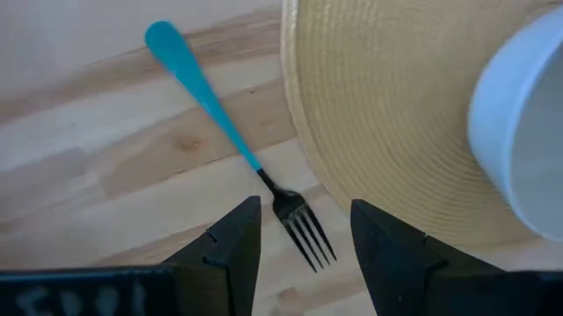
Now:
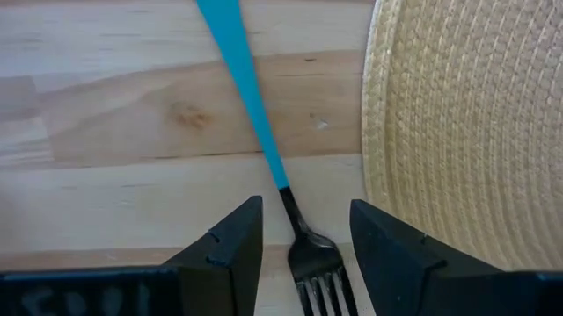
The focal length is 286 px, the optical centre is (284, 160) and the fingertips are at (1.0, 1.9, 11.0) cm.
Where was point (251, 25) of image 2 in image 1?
[211, 80]
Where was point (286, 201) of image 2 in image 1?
[263, 177]
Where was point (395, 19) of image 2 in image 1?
[294, 58]
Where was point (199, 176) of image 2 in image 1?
[204, 178]
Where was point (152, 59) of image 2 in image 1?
[155, 115]
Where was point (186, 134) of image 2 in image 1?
[189, 155]
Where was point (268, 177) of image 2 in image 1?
[247, 166]
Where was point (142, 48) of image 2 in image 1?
[147, 111]
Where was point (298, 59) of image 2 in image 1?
[246, 93]
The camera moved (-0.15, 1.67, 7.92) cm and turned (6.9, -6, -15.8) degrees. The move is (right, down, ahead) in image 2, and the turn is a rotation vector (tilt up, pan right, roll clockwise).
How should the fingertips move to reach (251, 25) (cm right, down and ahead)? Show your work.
Match in image 1: (211, 80)
Lens distortion: small
Without the rotation = (211, 80) rotated by (-6.9, 6, 15.8) degrees = (262, 105)
Shift in y = 105 - 25 = 80 px
Pixels from centre = 105 - 160 = -55 px
Depth = (focal length * move down - pixels from centre * move ahead) / shift = (286 * 1.67 - (-55) * 7.92) / 80 = (477.62 - (-435.6)) / 80 = 913.22 / 80 = 11.4 cm
Right of the camera = (x - centre x) * depth / focal length = (251 - 284) * 11.4 / 286 = -1.3 cm
Down from the camera = (y - centre y) * depth / focal length = (25 - 160) * 11.4 / 286 = -5.4 cm
From the fingertips = (right, down, depth) - fingertips = (-1.3, -5.4, 11.4) - (1.0, 1.9, 11.0) = (-2.3, -7.3, 0.4) cm
Between the fingers? no
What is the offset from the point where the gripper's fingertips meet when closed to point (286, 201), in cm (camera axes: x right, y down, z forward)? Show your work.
Match in image 1: (263, 177)
Lens distortion: small
Without the rotation = (263, 177) rotated by (-6.9, 6, 15.8) degrees = (284, 209)
Shift in y = 209 - 201 = 8 px, too small to triangulate
Depth by eye ~ 13.1 cm
Right of the camera = (x - centre x) * depth / focal length = (286 - 284) * 13.1 / 286 = 0.1 cm
Down from the camera = (y - centre y) * depth / focal length = (201 - 160) * 13.1 / 286 = 1.9 cm
From the fingertips = (right, down, depth) - fingertips = (0.1, 1.9, 13.1) - (1.0, 1.9, 11.0) = (-0.9, 0.0, 2.1) cm
Between the fingers? no
